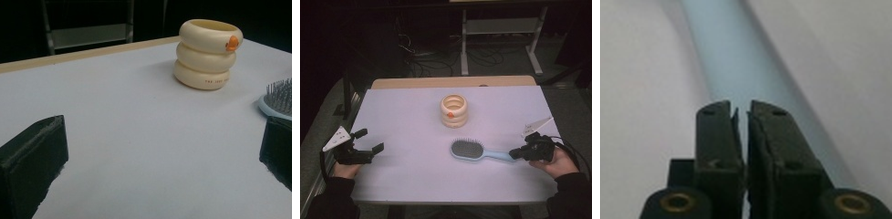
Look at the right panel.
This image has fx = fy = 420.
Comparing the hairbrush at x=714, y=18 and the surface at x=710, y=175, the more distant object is the hairbrush at x=714, y=18.
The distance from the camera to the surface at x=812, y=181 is seven centimetres.
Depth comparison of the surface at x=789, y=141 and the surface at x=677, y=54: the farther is the surface at x=677, y=54.
